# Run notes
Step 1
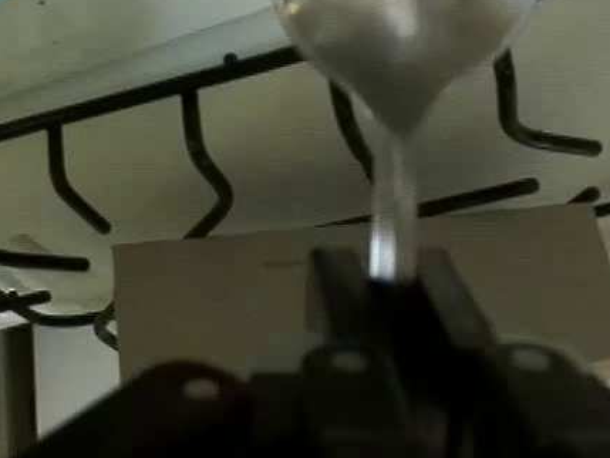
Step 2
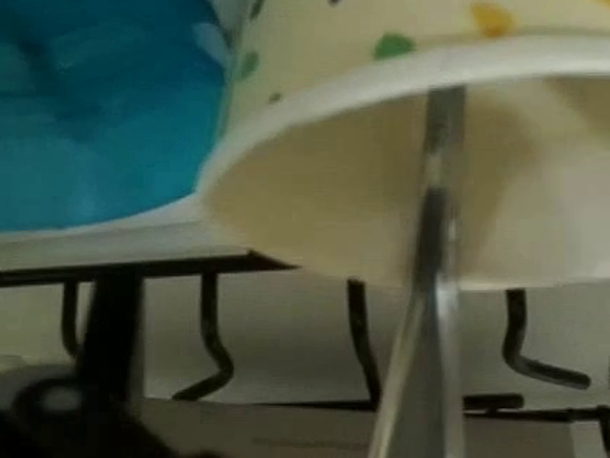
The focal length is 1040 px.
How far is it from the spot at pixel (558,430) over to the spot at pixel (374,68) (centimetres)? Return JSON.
{"value_cm": 40.1}
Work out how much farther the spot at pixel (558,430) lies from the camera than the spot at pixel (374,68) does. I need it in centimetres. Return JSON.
{"value_cm": 37.0}
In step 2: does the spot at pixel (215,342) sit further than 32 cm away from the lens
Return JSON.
{"value": true}
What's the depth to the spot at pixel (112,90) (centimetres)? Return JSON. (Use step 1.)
{"value_cm": 40.2}
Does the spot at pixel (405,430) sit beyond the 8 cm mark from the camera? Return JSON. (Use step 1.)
{"value": true}
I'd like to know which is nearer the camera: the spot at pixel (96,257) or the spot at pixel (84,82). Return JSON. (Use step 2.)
{"value": "spot at pixel (84,82)"}
